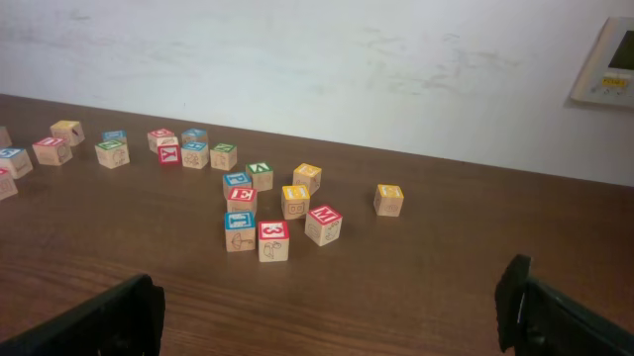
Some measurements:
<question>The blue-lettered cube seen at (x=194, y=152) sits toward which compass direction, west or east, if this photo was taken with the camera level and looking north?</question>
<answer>west</answer>
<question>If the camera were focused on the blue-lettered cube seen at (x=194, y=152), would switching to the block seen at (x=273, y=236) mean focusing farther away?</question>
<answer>no</answer>
